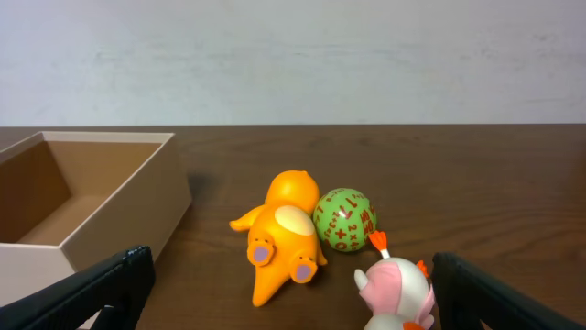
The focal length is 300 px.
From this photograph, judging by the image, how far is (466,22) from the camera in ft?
1.693

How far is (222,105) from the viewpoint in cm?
61.5

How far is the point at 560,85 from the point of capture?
0.559 meters

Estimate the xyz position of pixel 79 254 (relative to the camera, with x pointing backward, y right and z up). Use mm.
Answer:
(-214, -154, -66)

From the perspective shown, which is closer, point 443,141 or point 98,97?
point 443,141

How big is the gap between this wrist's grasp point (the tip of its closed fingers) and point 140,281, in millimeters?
46

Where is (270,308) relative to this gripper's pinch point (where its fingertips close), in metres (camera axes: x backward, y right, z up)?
(-0.169, -0.017, -0.094)

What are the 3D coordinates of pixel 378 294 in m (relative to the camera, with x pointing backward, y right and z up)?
(-0.213, 0.064, -0.094)

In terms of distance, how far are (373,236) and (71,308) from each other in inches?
10.26

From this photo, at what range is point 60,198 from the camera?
1.316 ft

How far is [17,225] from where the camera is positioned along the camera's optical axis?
34.7 cm

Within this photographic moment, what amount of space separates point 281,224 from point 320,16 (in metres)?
0.418

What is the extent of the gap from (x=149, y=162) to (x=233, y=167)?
18.3cm

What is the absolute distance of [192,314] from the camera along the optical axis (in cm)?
26.1

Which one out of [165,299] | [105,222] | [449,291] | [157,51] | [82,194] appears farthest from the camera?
[157,51]

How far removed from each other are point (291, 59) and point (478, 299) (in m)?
0.541

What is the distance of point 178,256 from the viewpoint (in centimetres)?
32.1

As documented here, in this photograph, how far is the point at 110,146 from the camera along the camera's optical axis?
0.369 meters

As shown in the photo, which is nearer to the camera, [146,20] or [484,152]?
[484,152]

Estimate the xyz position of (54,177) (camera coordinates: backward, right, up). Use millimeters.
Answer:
(-389, -312, -18)

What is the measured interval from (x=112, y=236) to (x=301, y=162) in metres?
0.296

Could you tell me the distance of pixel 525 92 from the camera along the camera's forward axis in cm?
56.9

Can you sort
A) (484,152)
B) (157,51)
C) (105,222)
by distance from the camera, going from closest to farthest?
1. (105,222)
2. (484,152)
3. (157,51)

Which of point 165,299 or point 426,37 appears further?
point 426,37

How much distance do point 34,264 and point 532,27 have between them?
0.748 meters

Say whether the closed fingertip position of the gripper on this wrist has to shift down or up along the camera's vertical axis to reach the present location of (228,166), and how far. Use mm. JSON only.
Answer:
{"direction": "up", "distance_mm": 31}

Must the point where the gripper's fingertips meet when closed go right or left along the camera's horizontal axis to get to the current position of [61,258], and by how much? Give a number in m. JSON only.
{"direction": "left", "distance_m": 0.158}
